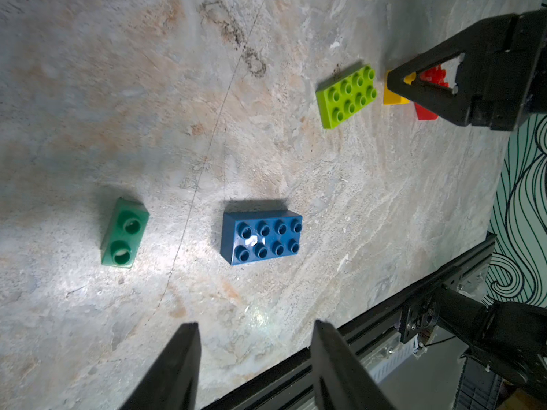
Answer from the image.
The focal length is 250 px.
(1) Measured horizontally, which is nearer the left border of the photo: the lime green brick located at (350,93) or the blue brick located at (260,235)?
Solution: the blue brick
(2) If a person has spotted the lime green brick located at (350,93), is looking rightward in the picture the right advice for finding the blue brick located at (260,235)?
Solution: no
